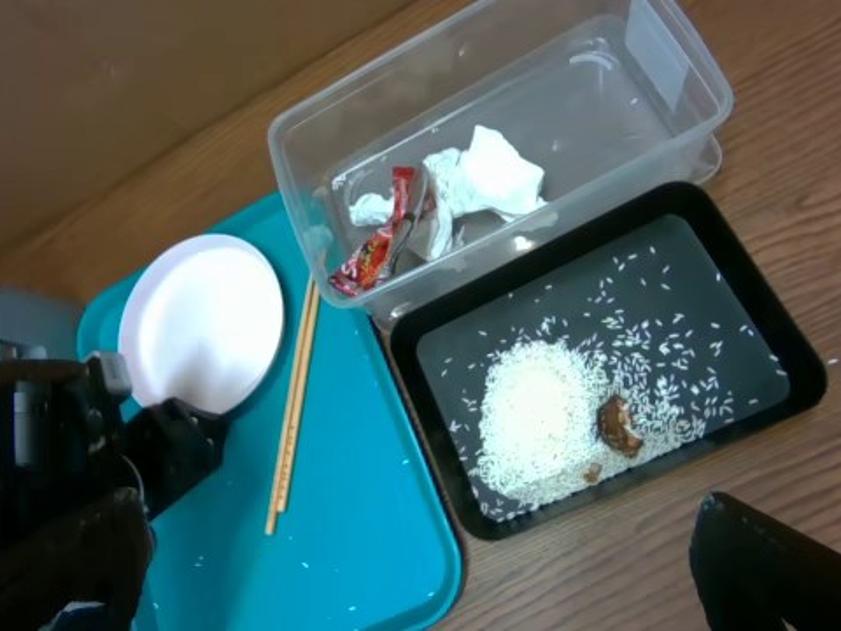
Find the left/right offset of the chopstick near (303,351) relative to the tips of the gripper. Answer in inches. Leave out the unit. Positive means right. -4
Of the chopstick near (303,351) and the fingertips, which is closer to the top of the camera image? the chopstick near (303,351)
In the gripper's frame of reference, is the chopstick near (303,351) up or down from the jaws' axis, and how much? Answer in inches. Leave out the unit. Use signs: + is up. -7
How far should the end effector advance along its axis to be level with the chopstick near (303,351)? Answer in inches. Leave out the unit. 15
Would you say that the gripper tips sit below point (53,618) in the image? no
